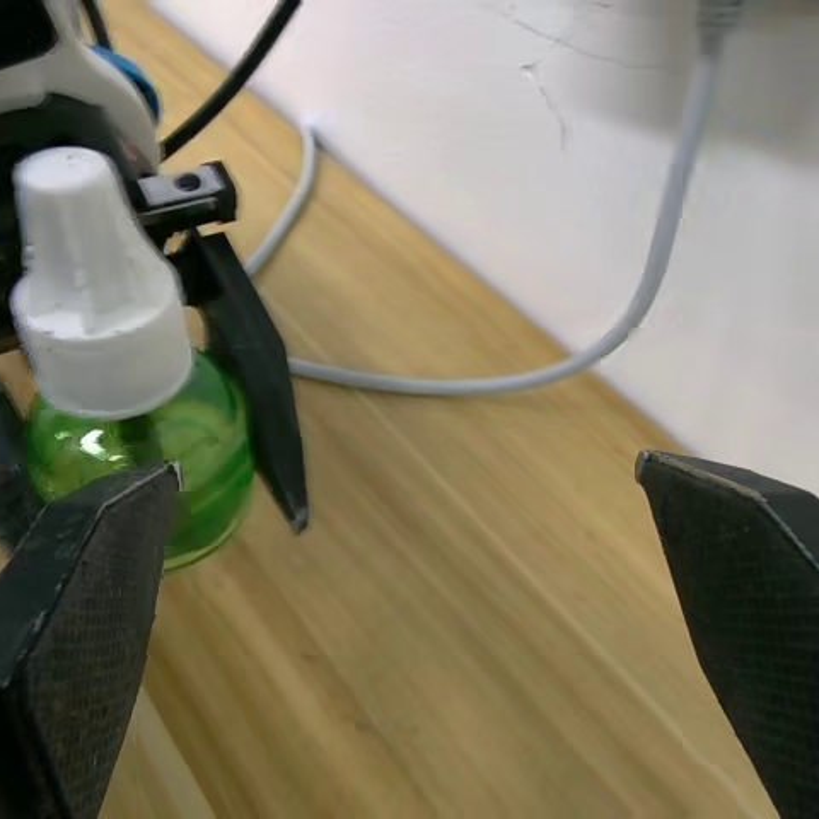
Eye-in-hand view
Give me the width of the white cap @ (94, 302), please. Best guess: 1.1 inches.
How long would the white cap @ (94, 302) be if I held it up to a ruler? About 1.7 inches.
How far does the bottle @ (128, 396) lie from the point of view of this shot? Estimated at 4.5 inches.
